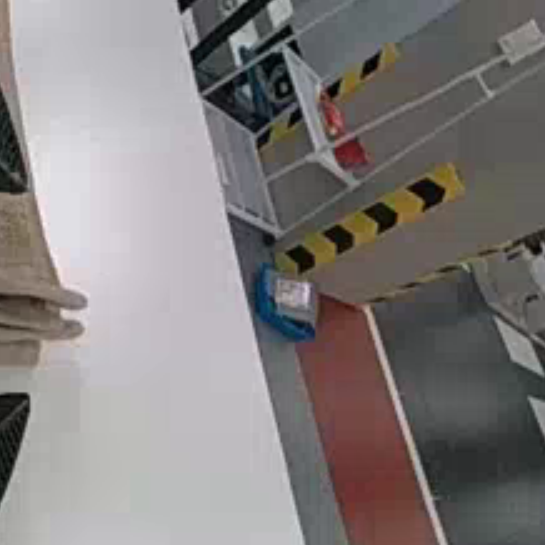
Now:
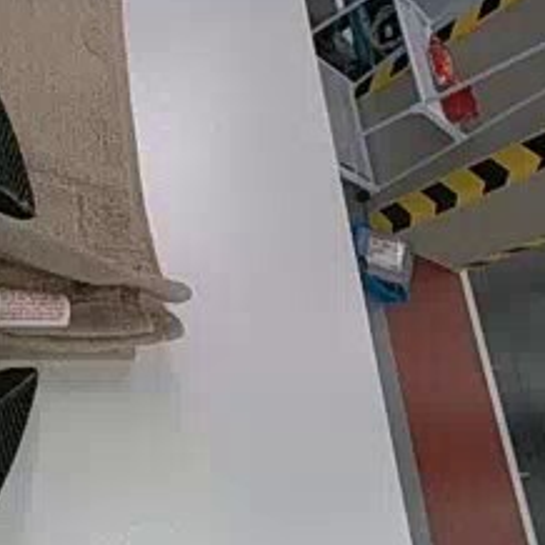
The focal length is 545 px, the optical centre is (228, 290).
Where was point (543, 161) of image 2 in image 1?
[426, 203]
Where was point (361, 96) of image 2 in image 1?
[262, 146]
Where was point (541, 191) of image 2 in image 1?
[426, 230]
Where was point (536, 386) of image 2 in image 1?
[440, 411]
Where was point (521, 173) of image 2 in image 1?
[408, 215]
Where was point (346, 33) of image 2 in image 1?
[245, 89]
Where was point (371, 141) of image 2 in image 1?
[273, 188]
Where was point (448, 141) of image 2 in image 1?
[342, 186]
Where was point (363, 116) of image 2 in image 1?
[265, 165]
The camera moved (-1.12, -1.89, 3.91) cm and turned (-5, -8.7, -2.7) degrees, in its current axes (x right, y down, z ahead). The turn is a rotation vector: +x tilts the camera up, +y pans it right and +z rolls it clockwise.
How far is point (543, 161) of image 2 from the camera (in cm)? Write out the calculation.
Same point in image 1: (426, 203)
Lens distortion: small
Corrected for the turn = (426, 203) rotated by (5, 8.7, 2.7) degrees = (536, 158)
Parallax in x = 536 - 543 = -7 px, too small to triangulate
Estimated depth ~ 180.2 cm
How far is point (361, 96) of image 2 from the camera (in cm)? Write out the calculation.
Same point in image 1: (262, 146)
Lens distortion: small
Corrected for the turn = (262, 146) rotated by (5, 8.7, 2.7) degrees = (357, 94)
Parallax in x = 357 - 361 = -4 px, too small to triangulate
Estimated depth ~ 236.5 cm
